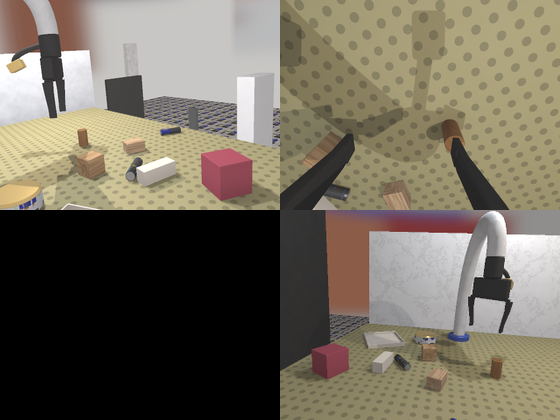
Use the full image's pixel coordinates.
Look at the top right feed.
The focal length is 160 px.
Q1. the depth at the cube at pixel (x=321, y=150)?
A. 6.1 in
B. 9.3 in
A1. B. 9.3 in

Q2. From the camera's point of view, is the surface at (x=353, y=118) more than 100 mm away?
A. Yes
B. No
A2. A. Yes

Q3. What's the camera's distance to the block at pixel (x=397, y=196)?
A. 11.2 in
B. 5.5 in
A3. A. 11.2 in

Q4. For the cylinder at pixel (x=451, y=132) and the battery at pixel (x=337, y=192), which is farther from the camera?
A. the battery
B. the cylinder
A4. A. the battery

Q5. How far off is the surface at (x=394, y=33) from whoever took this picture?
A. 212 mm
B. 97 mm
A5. A. 212 mm

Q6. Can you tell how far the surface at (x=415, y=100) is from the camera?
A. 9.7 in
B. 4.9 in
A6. A. 9.7 in

